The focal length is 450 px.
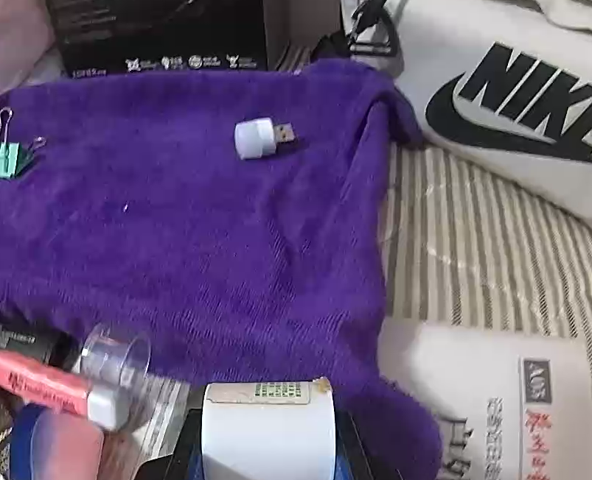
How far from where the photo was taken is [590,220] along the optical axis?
23.4 centimetres

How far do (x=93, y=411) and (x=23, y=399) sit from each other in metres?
0.047

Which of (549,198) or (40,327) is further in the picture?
(549,198)

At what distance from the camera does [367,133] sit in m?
0.249

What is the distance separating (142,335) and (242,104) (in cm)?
19.9

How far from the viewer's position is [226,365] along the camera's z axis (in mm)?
157

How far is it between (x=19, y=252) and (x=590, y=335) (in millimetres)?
316

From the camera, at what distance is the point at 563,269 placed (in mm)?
220

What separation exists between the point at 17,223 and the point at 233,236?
149 mm

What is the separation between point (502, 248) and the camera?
23.1 cm

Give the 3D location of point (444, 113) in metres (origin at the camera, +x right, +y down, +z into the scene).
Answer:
(0.091, -0.080, 0.262)

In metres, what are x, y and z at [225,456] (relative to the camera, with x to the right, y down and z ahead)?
(-0.016, 0.050, 0.095)

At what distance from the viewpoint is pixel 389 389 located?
0.140 metres

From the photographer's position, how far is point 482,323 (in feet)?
0.641

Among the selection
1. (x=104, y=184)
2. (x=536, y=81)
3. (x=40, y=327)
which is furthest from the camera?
(x=104, y=184)

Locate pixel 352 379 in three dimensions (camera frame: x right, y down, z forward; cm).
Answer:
(1.8, 4.4, 13.9)

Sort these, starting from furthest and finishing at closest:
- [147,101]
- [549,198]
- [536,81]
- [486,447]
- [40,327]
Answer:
1. [147,101]
2. [549,198]
3. [536,81]
4. [40,327]
5. [486,447]

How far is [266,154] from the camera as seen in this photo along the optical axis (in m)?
0.280

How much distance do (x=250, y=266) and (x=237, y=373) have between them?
0.221 feet

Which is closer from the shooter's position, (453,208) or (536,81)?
(536,81)

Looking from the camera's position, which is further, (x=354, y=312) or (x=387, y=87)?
(x=387, y=87)

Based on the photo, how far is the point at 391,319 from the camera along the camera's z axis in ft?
0.640

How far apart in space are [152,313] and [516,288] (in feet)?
0.566
